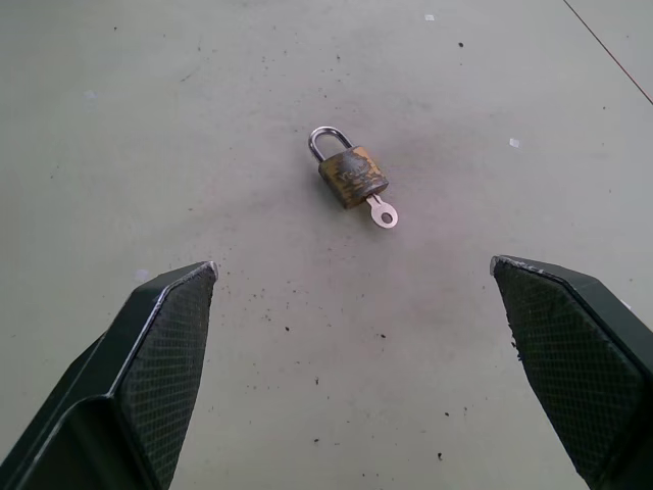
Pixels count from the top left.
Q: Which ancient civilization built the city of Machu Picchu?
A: Machu Picchu was built by the Inca civilization.
Q: What's the camera depth reading for the spot at pixel 129,470, in metres?
A: 0.062
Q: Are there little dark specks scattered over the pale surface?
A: Yes, many small dark specks are scattered across it.
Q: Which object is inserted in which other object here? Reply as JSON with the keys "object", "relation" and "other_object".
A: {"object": "key", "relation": "in", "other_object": "padlock"}
Q: Of the spot at pixel 171,166 and the spot at pixel 554,272, which lies nearer to the camera?
A: spot at pixel 554,272
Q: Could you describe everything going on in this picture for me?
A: A worn padlock with a key in it lies on a pale grey surface scattered with dark specks. Two dark gripper fingers with textured inner faces reach in from the lower left and lower right. A thin reddish line crosses the upper right corner.
Q: What's the depth of the spot at pixel 203,182 in this frame, in metres?
A: 0.189
Q: the depth at the key at 383,213, in metres?
A: 0.187
